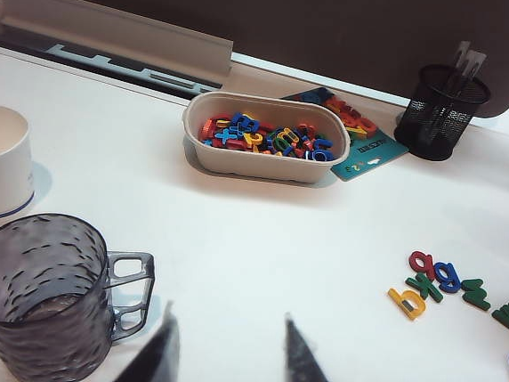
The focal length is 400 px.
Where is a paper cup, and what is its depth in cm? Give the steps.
Position in the image: (2, 174)
Edge pixels: (5, 107), (5, 215)
Span in the image = 215 − 107 = 108 px
Real span ≈ 9.4 cm
Distance from the camera = focal length × real span ÷ span in the image = 400 × 9.4 ÷ 108 = 34.8 cm
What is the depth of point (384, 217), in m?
0.452
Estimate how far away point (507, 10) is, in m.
0.511
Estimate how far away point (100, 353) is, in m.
0.284
